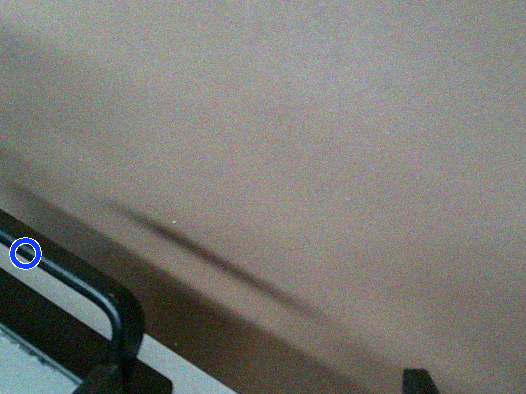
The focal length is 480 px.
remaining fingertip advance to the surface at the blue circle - 33 millimetres.
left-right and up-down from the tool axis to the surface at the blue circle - 100 millimetres left; 37 millimetres up.
